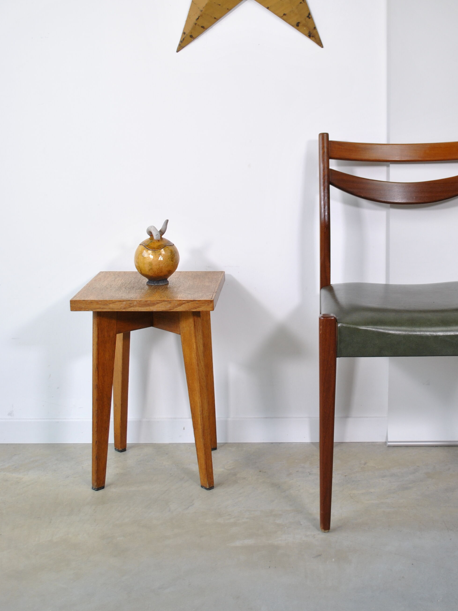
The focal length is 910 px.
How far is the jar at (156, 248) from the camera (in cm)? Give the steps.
Edges: (166, 219), (166, 284)
Actual span ≈ 15.7 cm
Span in pixels = 284 − 219 = 65 px
Distance = focal length × actual span / span in pixels = 910 × 15.7 / 65 = 219.8 cm
